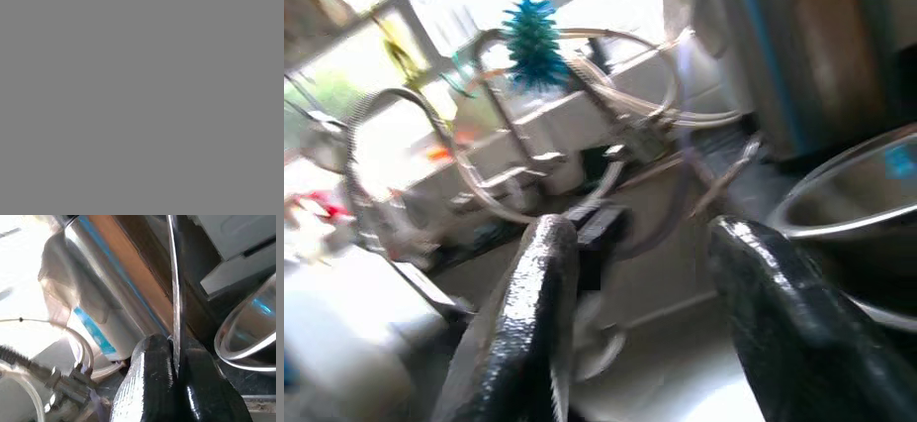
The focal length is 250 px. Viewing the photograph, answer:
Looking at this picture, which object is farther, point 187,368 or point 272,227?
point 272,227

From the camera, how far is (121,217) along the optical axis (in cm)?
33.6

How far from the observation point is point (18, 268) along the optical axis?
523mm

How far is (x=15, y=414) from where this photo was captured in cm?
43.7

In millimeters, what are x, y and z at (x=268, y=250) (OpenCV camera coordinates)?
(277, -145, 517)

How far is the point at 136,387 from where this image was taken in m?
0.062

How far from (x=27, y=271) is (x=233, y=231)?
454 mm

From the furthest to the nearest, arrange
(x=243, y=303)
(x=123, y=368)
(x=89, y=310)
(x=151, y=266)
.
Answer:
(x=123, y=368) → (x=89, y=310) → (x=151, y=266) → (x=243, y=303)

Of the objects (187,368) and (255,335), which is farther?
(255,335)

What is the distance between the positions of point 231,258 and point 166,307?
0.338 m

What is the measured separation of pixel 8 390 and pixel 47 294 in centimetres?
18.0

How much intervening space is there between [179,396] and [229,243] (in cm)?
58.2

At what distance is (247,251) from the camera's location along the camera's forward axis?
1.842 ft

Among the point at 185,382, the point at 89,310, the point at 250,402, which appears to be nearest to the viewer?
the point at 185,382

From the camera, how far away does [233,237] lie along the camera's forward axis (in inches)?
22.09

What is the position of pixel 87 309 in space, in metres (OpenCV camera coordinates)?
(-0.080, -0.015, 0.405)

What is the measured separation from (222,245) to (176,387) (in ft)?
1.939

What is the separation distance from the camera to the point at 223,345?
230 millimetres

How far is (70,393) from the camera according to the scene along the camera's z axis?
0.306 m

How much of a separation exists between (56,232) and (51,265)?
58mm

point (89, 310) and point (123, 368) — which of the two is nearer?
point (89, 310)

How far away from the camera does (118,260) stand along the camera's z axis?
33.3 centimetres

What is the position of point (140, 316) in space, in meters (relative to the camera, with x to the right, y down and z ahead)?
(0.004, -0.002, 0.340)
